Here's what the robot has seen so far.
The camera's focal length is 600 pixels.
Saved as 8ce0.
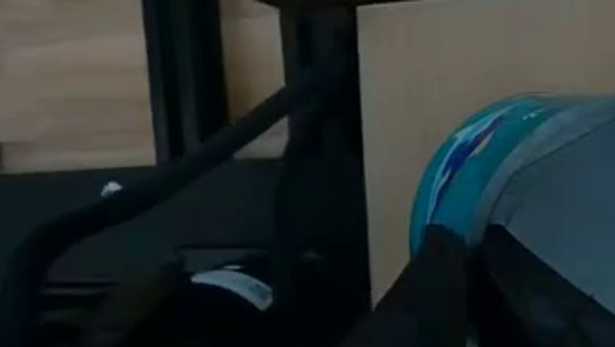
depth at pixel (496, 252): 0.09 m
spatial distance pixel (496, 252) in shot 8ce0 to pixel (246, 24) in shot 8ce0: 0.17 m
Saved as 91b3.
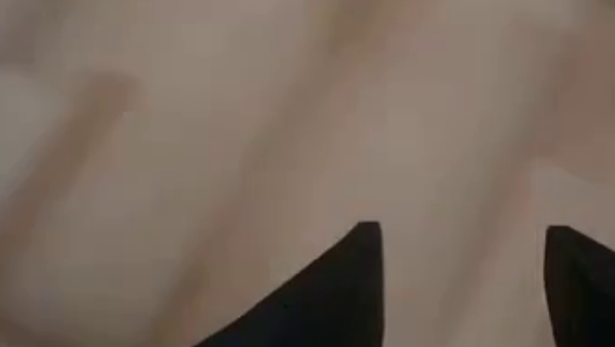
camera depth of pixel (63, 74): 0.32 m
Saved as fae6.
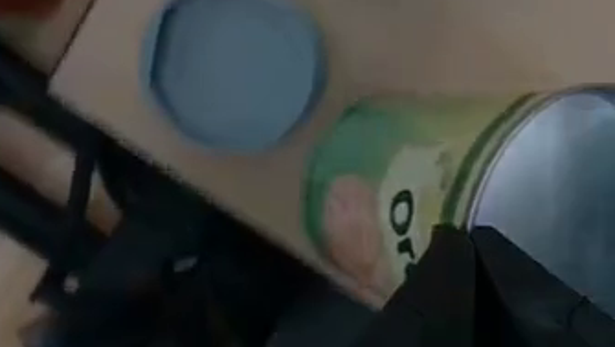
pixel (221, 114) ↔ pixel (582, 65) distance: 0.15 m
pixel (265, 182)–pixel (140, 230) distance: 0.06 m
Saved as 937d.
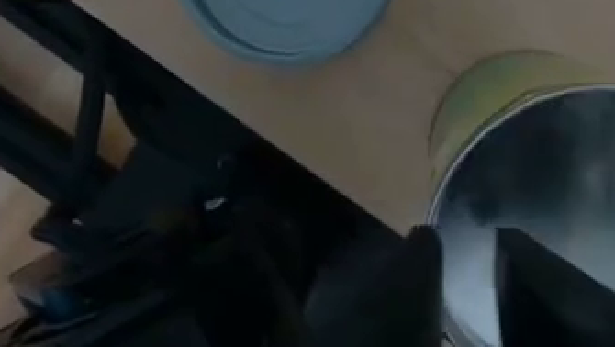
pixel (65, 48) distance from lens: 0.26 m
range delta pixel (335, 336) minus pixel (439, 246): -0.03 m
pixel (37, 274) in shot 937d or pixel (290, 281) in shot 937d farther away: pixel (290, 281) in shot 937d
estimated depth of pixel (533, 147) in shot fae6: 0.11 m
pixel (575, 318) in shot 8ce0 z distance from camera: 0.07 m
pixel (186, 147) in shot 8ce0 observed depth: 0.24 m
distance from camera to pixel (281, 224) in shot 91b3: 0.32 m
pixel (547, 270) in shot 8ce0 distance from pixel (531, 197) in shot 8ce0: 0.04 m
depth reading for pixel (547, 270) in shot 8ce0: 0.08 m
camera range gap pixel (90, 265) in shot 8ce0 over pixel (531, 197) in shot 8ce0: 0.14 m
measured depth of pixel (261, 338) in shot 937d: 0.14 m
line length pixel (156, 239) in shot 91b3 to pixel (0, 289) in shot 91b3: 0.07 m
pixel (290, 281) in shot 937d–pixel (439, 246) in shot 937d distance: 0.12 m
